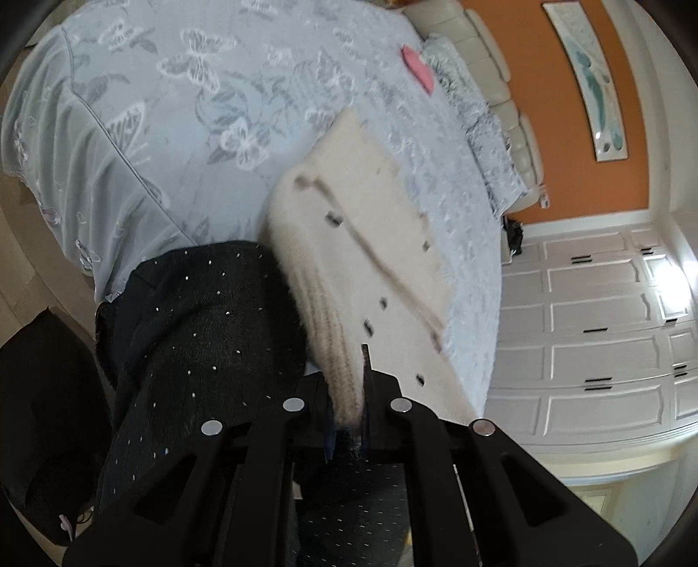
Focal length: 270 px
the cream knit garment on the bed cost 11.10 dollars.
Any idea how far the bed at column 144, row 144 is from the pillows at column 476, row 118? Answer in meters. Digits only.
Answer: 1.72
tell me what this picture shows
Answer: a gripper is reaching over a bed in a bedroom, with a cream knit garment with dark spots laid out on it and dark speckled fabric next to it.
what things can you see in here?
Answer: there's a bed with a floral cover, a cream knit garment, dark speckled fabric, pillows, a headboard, white cabinets and a picture on an orange wall.
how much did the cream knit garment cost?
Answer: 11.10 dollars
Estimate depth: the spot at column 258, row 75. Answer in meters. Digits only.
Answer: 0.30
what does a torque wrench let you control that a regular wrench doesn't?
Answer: it lets you tighten a bolt to a specific torque.
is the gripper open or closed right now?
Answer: it looks closed, or nearly so, with its jaws close together at the knit fabric.
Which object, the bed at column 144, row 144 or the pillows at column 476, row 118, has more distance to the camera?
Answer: pillows
